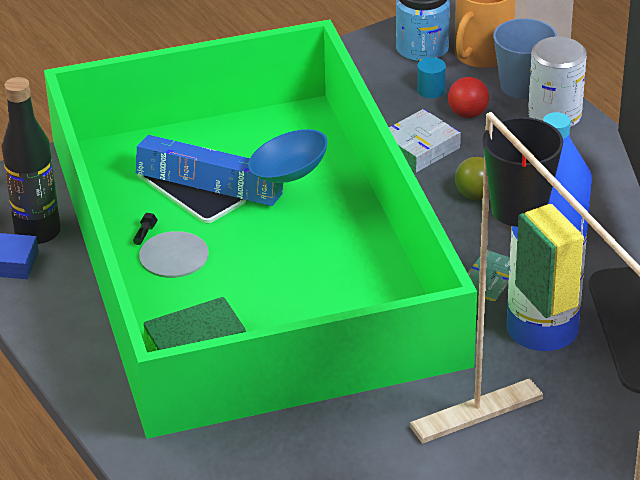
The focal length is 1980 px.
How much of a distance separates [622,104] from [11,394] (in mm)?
1523

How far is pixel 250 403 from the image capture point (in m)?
2.293

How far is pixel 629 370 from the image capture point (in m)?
2.337

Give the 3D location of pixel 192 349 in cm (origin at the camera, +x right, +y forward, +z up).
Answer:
(-14.3, 221.9, -12.3)

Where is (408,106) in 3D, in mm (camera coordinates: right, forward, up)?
(124, 2775, 187)

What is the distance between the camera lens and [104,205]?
8.566 feet

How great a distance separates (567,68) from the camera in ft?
8.713

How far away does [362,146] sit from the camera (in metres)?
2.638

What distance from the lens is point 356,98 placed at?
261.8 centimetres

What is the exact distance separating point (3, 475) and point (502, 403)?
1433 mm

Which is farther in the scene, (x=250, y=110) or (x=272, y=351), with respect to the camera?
(x=250, y=110)

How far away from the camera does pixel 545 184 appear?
2021 millimetres

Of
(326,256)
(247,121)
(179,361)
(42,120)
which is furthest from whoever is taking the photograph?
(42,120)

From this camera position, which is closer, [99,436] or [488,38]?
[99,436]

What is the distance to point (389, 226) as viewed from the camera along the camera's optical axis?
8.416ft

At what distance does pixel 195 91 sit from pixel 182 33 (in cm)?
185.6

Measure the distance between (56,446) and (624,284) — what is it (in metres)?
1.409

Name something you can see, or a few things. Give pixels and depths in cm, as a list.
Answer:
- mug (479, 29): 280.4 cm
- coaster (173, 254): 252.4 cm
